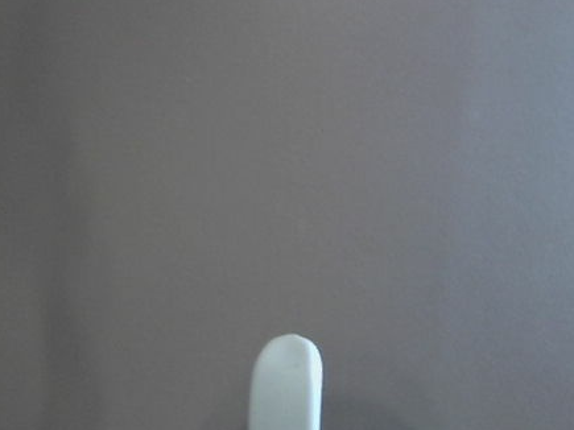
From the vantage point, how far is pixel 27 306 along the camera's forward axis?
0.278 meters

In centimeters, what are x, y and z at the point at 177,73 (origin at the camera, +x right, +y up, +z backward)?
(-5.4, 7.0, -29.7)

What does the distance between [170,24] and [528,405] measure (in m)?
0.277

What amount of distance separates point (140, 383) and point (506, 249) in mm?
199

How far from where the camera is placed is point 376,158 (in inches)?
12.25

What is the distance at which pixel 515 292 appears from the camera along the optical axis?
33.6cm

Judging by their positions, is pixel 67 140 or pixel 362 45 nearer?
pixel 67 140

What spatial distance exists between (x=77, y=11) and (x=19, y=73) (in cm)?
4.1

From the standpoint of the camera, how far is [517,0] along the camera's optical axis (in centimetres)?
33.7

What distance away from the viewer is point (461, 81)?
326 mm

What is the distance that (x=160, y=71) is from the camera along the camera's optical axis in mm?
295

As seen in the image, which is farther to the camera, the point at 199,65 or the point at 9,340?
the point at 199,65

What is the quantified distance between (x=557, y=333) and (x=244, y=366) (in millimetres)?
172

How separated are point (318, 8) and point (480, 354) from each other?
19.8cm

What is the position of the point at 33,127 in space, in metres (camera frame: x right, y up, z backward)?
(-0.119, 0.041, -0.280)

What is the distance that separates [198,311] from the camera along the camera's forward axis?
0.951 ft

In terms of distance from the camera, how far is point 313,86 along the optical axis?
31.0 cm

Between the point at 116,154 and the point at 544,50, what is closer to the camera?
the point at 116,154

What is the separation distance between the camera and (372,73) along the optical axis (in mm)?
319

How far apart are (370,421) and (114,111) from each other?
19.6cm

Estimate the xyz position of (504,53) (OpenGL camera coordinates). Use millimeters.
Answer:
(116, 86, -334)

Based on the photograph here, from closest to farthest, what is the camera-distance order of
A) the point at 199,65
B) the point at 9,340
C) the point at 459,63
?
the point at 9,340 → the point at 199,65 → the point at 459,63

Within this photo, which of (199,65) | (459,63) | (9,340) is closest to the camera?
(9,340)
